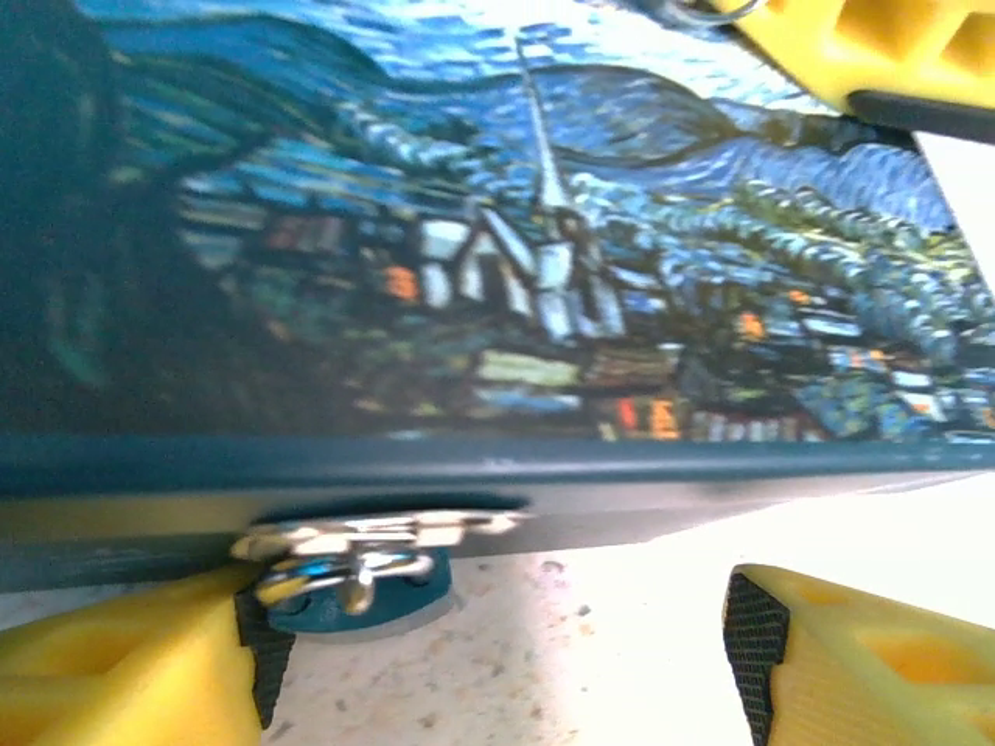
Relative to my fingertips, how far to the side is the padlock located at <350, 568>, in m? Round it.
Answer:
0.02 m left
